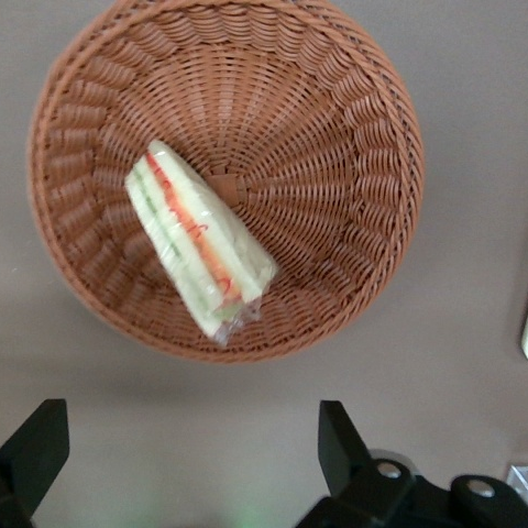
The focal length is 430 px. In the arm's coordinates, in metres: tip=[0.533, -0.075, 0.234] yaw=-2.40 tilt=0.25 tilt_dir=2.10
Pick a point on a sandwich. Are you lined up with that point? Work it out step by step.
Sandwich: at (199, 251)
Where the gripper would land: (218, 273)
Error right in the picture ≈ -0.014 m
Error up in the picture ≈ 0.009 m
Picture right, in the arm's axes = (cos(yaw), sin(yaw)) = (cos(-2.40), sin(-2.40)) = (-0.737, -0.675)
Picture up, in the arm's axes = (-sin(yaw), cos(yaw)) = (0.675, -0.737)
Move = error right × picture right + error up × picture up = -0.014 × (-0.737, -0.675) + 0.009 × (0.675, -0.737) = (0.016, 0.003) m
New position = tip + move = (0.533, -0.075) + (0.016, 0.003) = (0.549, -0.072) m
Length of the move = √(0.016² + 0.003²) = 0.016 m
Lined up (within 0.02 m)? 0.016 < 0.02, so yes
